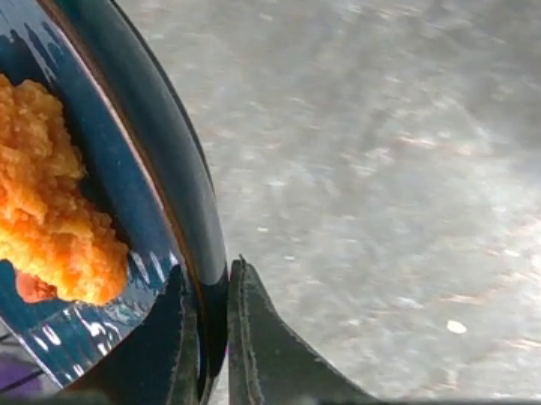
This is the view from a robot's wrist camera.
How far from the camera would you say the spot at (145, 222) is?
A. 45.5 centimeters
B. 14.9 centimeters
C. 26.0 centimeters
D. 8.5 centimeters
B

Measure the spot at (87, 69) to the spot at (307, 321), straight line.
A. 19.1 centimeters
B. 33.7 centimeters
B

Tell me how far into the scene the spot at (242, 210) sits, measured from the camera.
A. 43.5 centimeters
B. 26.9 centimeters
A

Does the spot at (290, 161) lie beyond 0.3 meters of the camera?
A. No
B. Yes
B

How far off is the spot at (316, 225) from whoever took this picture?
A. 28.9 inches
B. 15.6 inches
B

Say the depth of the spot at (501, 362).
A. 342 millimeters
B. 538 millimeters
A

